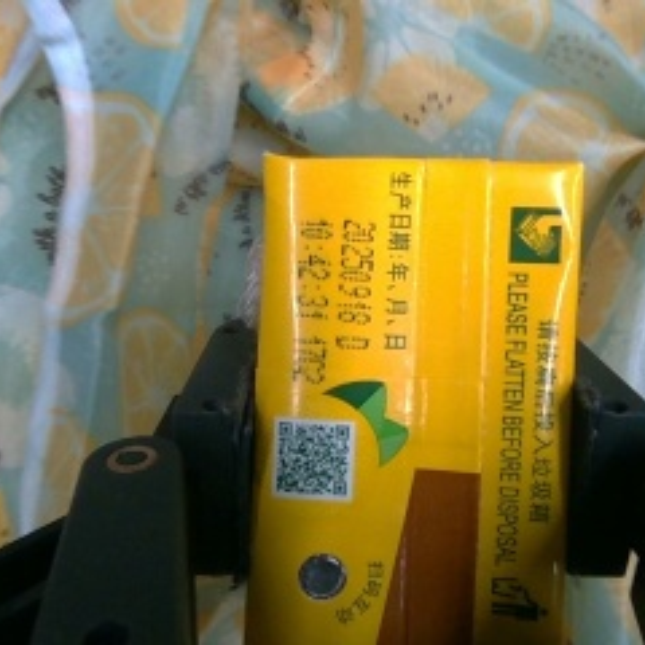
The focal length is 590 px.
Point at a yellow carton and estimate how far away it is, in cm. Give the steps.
Location: (425, 248)
Opposite edges: (260, 397), (566, 410)
Apparent span = sqrt((566 - 260)^2 + (410 - 397)^2) = 306 px
Physical span: about 4.1 cm
Distance = focal length * physical span / apparent span = 590 * 4.1 / 306 = 7.9 cm
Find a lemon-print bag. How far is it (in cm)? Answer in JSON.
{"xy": [127, 100], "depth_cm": 12.8}
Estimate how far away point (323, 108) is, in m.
0.163
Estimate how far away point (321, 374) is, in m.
0.078
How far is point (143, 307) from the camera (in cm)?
15.3
